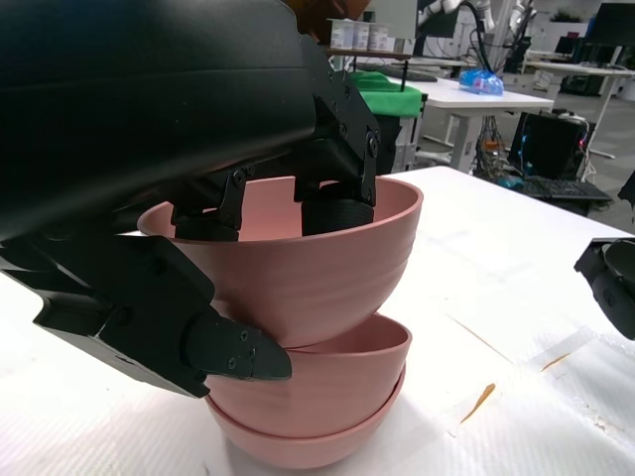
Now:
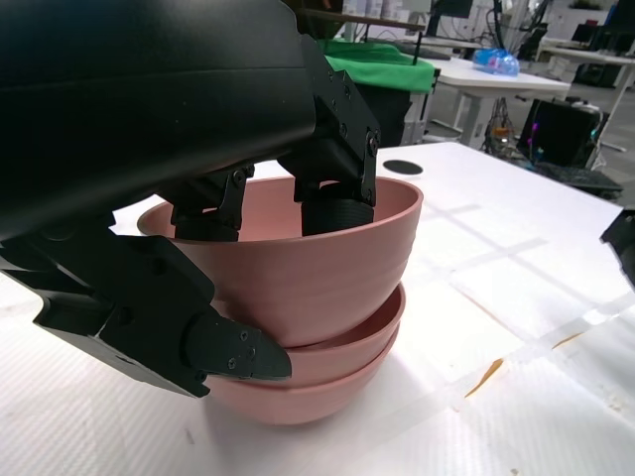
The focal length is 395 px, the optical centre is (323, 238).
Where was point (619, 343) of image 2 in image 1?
[604, 362]
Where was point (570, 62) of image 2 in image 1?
[554, 76]
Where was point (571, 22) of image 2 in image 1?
[553, 35]
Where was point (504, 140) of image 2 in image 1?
[495, 153]
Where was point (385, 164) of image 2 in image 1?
hidden
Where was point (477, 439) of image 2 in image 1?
[473, 463]
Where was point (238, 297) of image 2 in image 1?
moved
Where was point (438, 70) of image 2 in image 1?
[425, 95]
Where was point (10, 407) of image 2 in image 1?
[42, 454]
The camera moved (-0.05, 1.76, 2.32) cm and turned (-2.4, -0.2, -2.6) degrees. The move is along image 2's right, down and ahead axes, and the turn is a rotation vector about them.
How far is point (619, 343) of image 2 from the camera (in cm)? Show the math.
In image 1: (604, 362)
Lens distortion: small
With the camera's turn undone = (604, 362) rotated by (2.4, 0.2, 2.6) degrees = (597, 357)
Shift in x = 597 − 619 = -22 px
Pixels from centre = 597 − 323 = 274 px
Depth = (focal length × move right − pixels from centre × move ahead) ÷ shift = (395 × (-0.05) − 274 × 2.32) ÷ (-22) = (-19.75 − 635.68) ÷ (-22) = -655.43 ÷ (-22) = 29.8 cm
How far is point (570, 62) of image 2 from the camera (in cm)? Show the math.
In image 1: (554, 76)
Lens distortion: small
With the camera's turn undone = (554, 76) rotated by (2.4, 0.2, 2.6) degrees = (568, 67)
Shift in y = 67 − 62 = 5 px, too small to triangulate
Depth ≈ 320.5 cm
